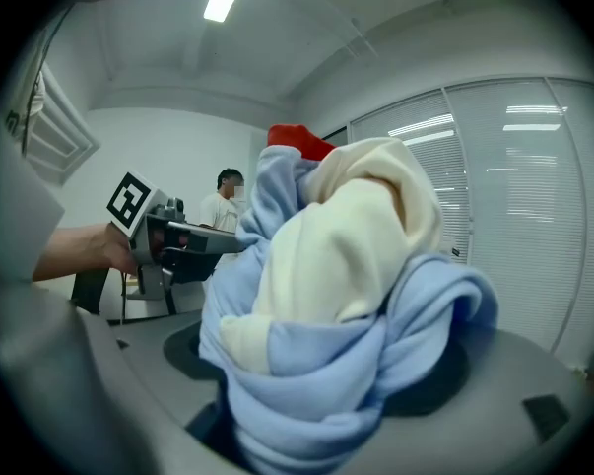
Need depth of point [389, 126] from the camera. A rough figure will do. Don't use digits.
One hundred six centimetres

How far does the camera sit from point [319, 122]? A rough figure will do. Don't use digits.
One hundred seventy-two centimetres

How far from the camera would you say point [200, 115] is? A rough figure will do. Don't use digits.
One hundred twenty-three centimetres

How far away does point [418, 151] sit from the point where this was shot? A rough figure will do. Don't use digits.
Ninety centimetres

